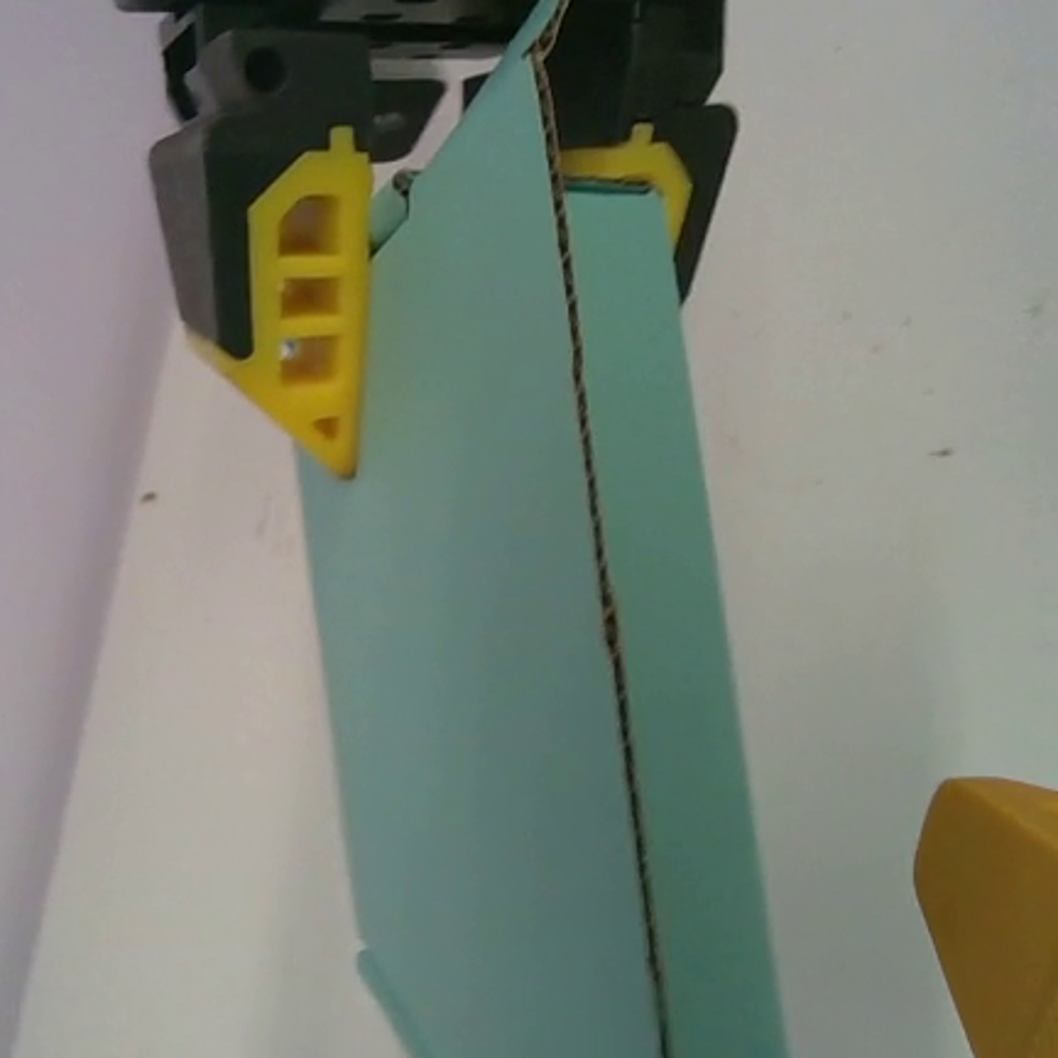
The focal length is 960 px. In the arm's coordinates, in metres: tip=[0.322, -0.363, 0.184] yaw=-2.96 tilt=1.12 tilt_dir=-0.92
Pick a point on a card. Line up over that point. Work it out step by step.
Card: at (505, 625)
Where the gripper would land: (998, 907)
Gap right in the picture ≈ -0.003 m
Gap up in the picture ≈ 0.025 m
Picture right, in the arm's axes = (cos(yaw), sin(yaw)) = (cos(-2.96), sin(-2.96)) = (-0.984, -0.181)
Picture up, in the arm's axes = (-sin(yaw), cos(yaw)) = (0.181, -0.984)
Move = gap right × picture right + gap up × picture up = -0.003 × (-0.984, -0.181) + 0.025 × (0.181, -0.984) = (0.007, -0.024) m
New position = tip + move = (0.322, -0.363) + (0.007, -0.024) = (0.329, -0.387) m
Distance to move = √(0.007² + (-0.024)²) = 0.025 m
Lined up already (within 0.02 m)? 0.025 ≥ 0.02, so no
